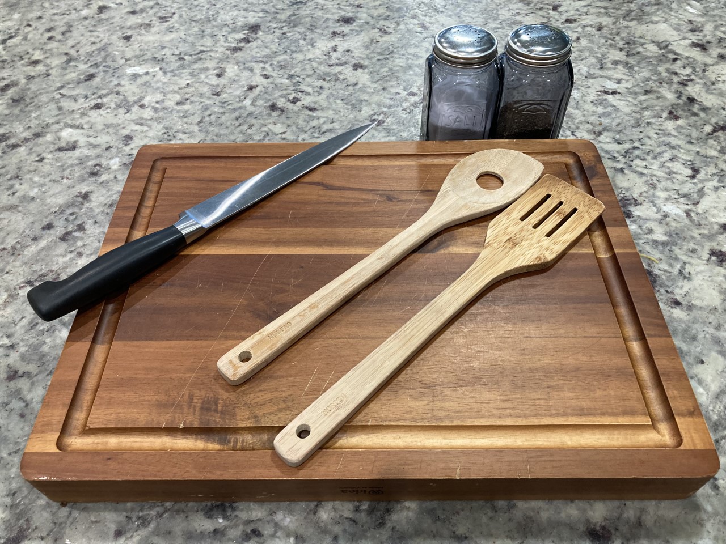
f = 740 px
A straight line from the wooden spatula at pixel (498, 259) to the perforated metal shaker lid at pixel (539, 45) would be 19.0 cm long.
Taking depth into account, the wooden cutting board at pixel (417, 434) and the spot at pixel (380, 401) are 3.5 cm apart.
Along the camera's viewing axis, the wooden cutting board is 50.6 cm out.
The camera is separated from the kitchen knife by 59.2 cm.
